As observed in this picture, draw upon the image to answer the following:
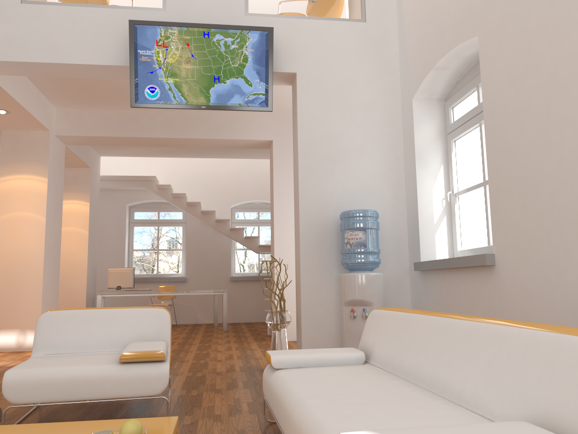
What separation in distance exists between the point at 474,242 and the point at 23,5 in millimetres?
5005

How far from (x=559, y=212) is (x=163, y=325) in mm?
2687

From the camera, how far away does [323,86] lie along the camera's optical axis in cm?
523

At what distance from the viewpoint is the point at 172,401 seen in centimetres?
355

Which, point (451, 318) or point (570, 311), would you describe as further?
point (570, 311)

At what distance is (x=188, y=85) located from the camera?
492 centimetres

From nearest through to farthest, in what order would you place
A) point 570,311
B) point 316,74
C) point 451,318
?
1. point 451,318
2. point 570,311
3. point 316,74

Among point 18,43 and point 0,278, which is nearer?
point 18,43

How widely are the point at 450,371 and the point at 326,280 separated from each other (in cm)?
303

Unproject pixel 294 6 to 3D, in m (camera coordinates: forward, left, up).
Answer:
(5.33, -0.06, 2.24)

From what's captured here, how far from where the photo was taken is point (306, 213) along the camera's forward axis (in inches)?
198

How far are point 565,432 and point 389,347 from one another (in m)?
1.33

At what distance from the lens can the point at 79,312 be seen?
3.55 m

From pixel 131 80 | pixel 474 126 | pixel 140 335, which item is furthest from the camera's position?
pixel 131 80

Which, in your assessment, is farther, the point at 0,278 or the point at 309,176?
the point at 0,278

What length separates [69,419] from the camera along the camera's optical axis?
3105mm

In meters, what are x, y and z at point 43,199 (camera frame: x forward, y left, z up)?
(6.86, 3.37, 0.24)

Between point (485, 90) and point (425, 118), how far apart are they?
139 centimetres

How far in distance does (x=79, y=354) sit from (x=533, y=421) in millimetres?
2922

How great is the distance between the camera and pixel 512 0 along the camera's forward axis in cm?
328

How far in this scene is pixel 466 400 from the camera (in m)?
1.76

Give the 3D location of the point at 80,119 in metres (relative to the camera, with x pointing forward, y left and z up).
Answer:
(7.28, 3.03, 1.42)

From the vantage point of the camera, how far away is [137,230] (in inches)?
514
